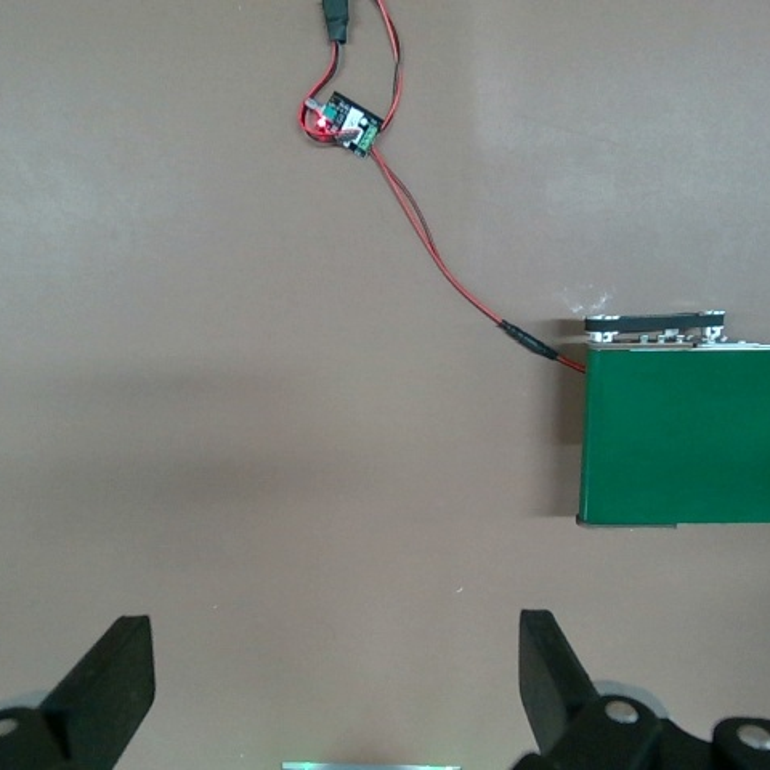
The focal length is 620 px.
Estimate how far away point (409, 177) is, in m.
0.538
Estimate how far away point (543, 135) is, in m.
0.526
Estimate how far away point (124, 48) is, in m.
0.524
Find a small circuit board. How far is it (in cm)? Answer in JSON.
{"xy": [358, 124], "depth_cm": 52.2}
